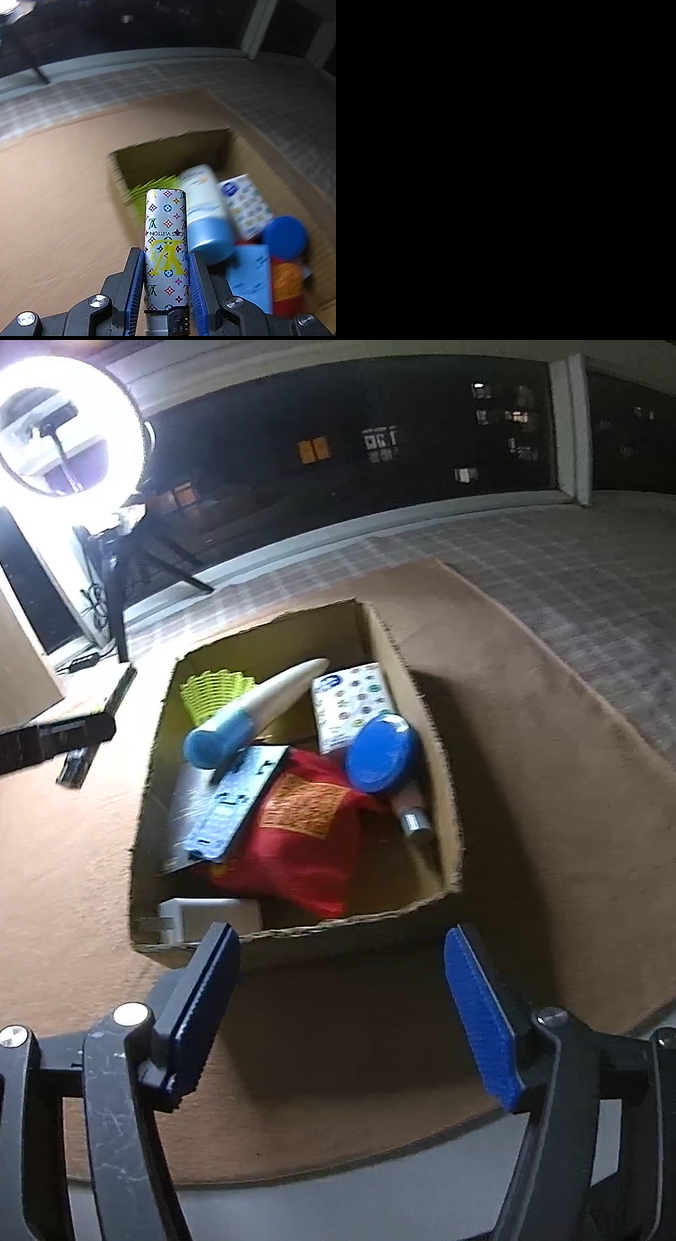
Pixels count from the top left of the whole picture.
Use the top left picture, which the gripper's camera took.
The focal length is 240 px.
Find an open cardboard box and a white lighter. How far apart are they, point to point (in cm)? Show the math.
Open cardboard box: at (323, 255), depth ≈ 22.0 cm
White lighter: at (165, 238), depth ≈ 11.6 cm
Gap across the image ≈ 18.6 cm
Depth gap = 22.0 − 11.6 = 10.4 cm
Total distance = √(gap across the image² + depth gap²) = √(18.6² + 10.4²) = 21.3 cm
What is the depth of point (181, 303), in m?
0.101
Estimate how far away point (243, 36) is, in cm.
73.2
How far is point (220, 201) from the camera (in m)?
0.231
